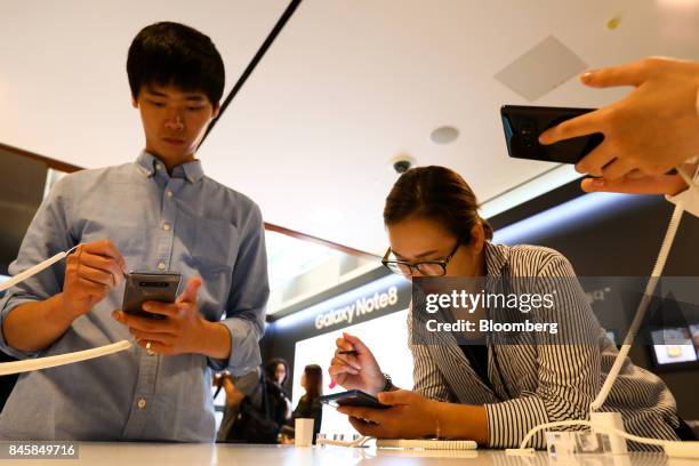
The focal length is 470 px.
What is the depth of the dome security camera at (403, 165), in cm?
393.8
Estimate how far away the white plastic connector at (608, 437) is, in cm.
74.1
